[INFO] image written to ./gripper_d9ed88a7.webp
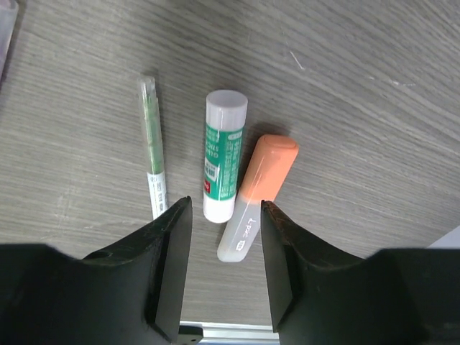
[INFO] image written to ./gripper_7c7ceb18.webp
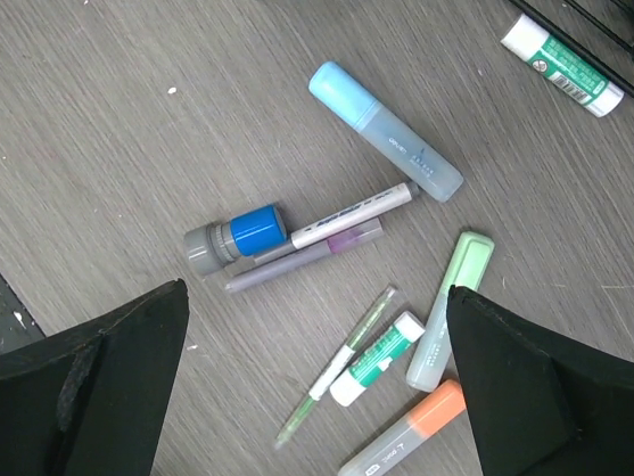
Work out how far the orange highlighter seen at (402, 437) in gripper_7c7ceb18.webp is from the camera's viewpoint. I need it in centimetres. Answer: about 32.3 cm
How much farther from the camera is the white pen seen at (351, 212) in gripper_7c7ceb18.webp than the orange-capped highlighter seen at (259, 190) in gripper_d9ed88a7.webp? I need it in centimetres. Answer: 13.5 cm
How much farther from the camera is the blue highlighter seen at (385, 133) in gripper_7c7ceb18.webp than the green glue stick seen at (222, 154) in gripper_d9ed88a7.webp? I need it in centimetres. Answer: 14.2 cm
